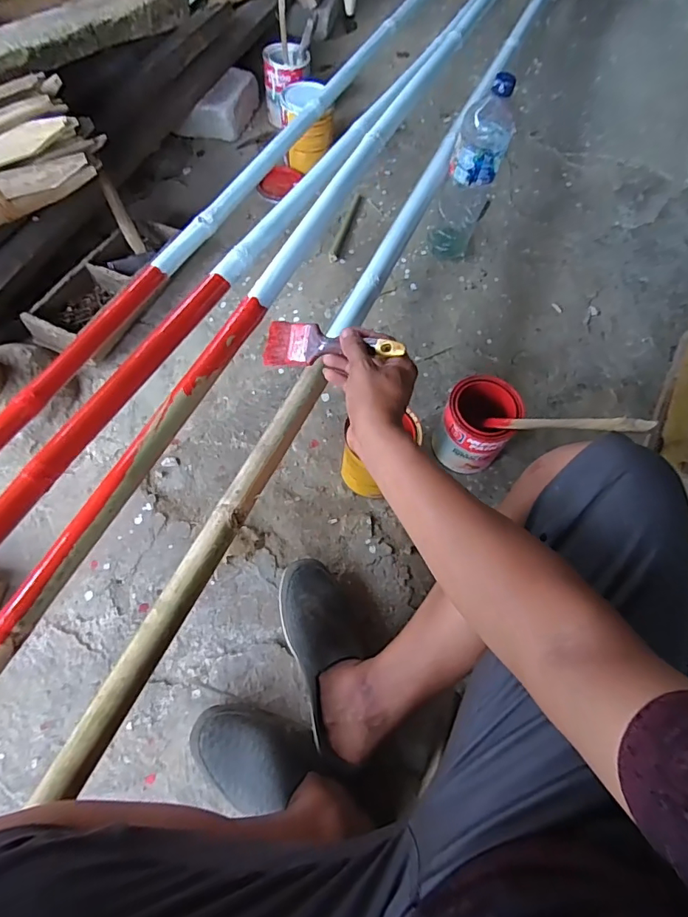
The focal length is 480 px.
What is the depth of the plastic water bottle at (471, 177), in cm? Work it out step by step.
Endpoints: (506, 71), (443, 259)
Real span ≈ 35.2 cm
Span in the image = √((506 − 443)² + (259 − 71)²) = 198 px
Distance from the camera = focal length × real span ÷ span in the image = 480 × 35.2 ÷ 198 = 85.3 cm
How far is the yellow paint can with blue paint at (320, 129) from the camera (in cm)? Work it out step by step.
Endpoints: (297, 82), (307, 172)
Real span ≈ 19.1 cm
Span in the image = √((307 − 297)² + (172 − 82)²) = 91 px
Distance from the camera = focal length × real span ÷ span in the image = 480 × 19.1 ÷ 91 = 100.7 cm
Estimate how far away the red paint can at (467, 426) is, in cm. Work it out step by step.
Endpoints: (501, 379), (449, 470)
Real span ≈ 16.6 cm
Span in the image = √((501 − 449)² + (470 − 379)²) = 105 px
Distance from the camera = focal length × real span ÷ span in the image = 480 × 16.6 ÷ 105 = 75.9 cm
